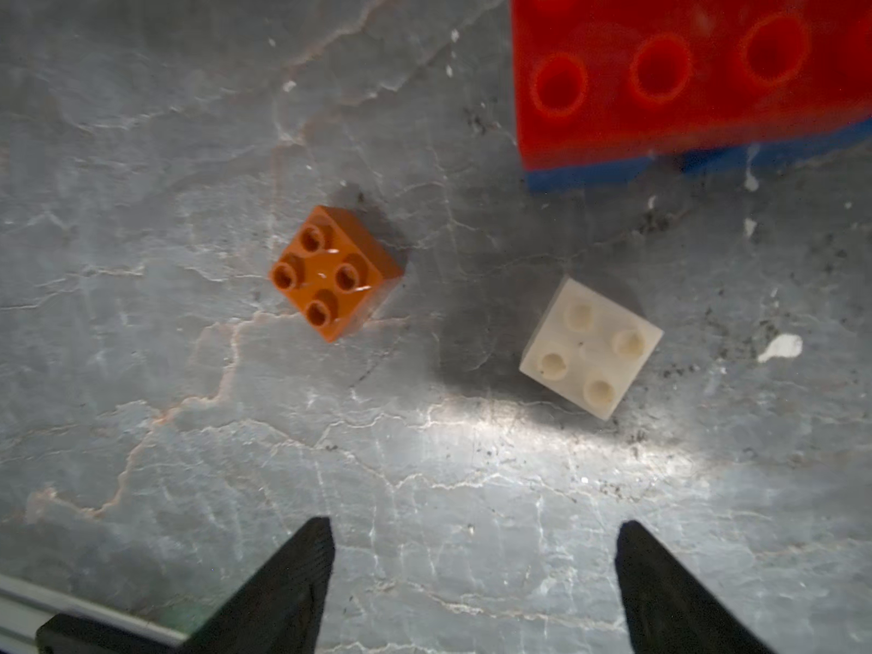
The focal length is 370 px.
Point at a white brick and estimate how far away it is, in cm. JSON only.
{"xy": [592, 345], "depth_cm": 10.7}
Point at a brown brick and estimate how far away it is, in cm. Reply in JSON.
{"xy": [334, 271], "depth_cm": 11.8}
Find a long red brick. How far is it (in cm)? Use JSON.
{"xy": [710, 73], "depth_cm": 6.0}
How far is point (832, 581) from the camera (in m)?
0.13
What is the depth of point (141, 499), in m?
0.18
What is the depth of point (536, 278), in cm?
12.7
